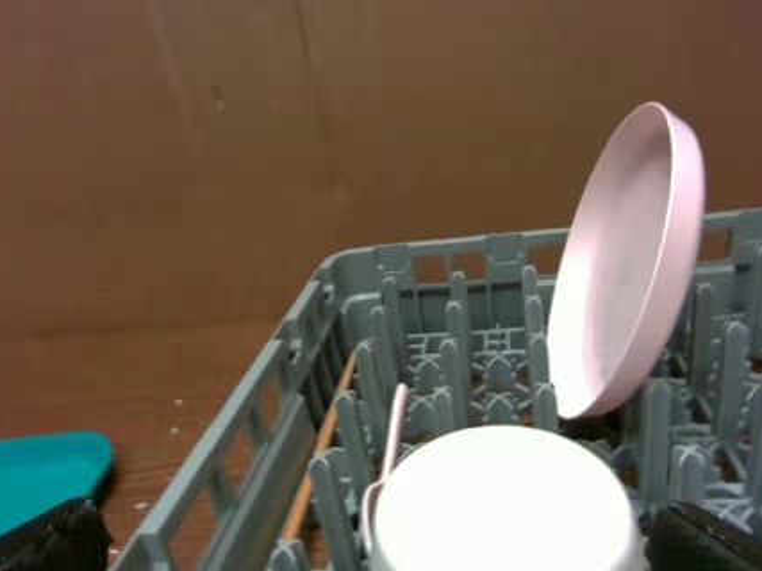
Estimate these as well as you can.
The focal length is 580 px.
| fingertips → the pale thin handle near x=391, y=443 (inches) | 10.4 |
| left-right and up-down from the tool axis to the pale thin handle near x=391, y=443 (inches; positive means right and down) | 0.3, 5.7 |
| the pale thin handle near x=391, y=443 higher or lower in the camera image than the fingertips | higher |
